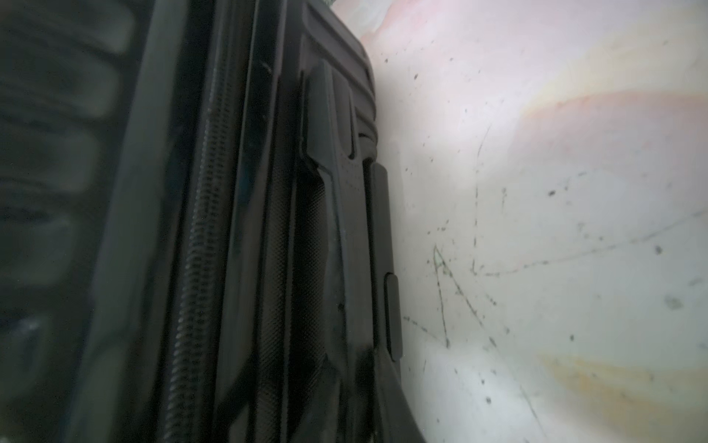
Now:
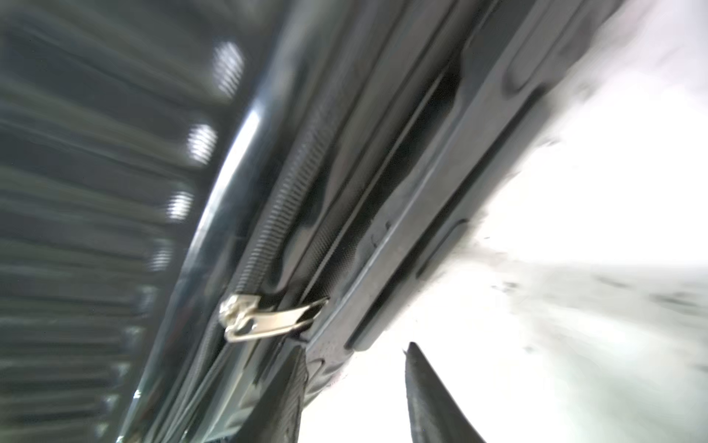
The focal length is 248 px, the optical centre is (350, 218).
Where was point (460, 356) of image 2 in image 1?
out of view
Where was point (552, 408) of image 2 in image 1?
out of view
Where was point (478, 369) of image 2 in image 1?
out of view
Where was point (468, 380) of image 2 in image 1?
out of view
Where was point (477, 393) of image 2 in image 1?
out of view
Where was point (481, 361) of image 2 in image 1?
out of view
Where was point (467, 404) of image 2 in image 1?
out of view
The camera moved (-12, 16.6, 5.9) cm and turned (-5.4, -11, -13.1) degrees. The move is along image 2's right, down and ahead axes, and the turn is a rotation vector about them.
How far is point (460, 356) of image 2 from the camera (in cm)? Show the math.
In image 1: out of view, so can't triangulate
Depth ≈ 13.7 cm
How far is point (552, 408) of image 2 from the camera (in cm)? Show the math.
In image 1: out of view, so can't triangulate
Depth ≈ 10.4 cm
